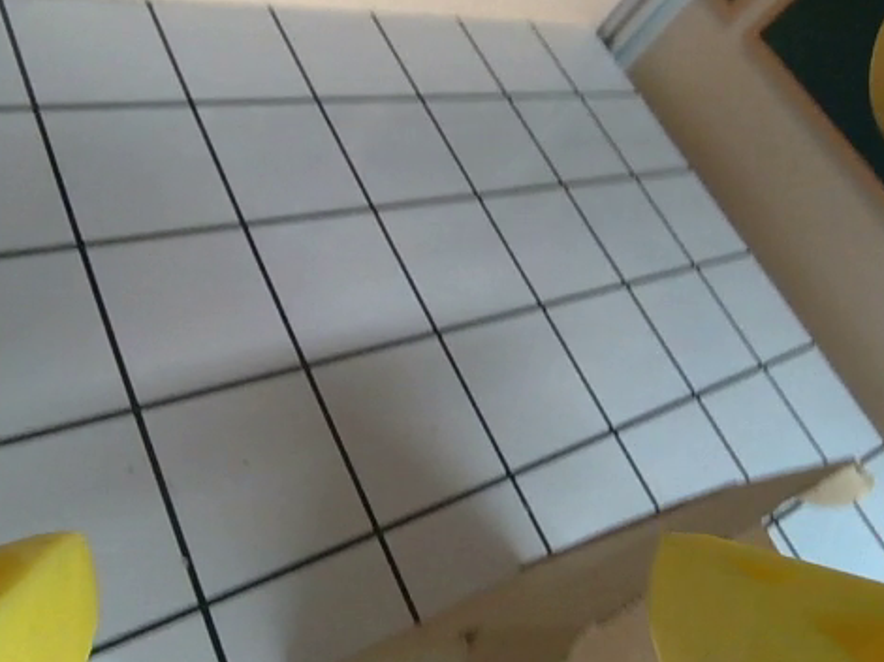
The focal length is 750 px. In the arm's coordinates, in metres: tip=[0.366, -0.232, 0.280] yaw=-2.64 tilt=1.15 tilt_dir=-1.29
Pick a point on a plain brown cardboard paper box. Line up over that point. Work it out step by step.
Plain brown cardboard paper box: pixel (544, 659)
Spot straight below the gripper: below the picture
Offset right in the picture ≈ 0.090 m
Offset up in the picture ≈ 0.011 m
Picture right, in the arm's axes = (cos(yaw), sin(yaw)) = (cos(-2.64), sin(-2.64)) = (-0.877, -0.481)
Picture up, in the arm's axes = (-sin(yaw), cos(yaw)) = (0.481, -0.877)
Move = offset right × picture right + offset up × picture up = 0.090 × (-0.877, -0.481) + 0.011 × (0.481, -0.877) = (-0.074, -0.053) m
Goal = tip + move = (0.366, -0.232) + (-0.074, -0.053) = (0.292, -0.285) m
Distance to move = √((-0.074)² + (-0.053)²) = 0.091 m
Lined up to begin with (within 0.02 m)? 0.091 ≥ 0.02, so no
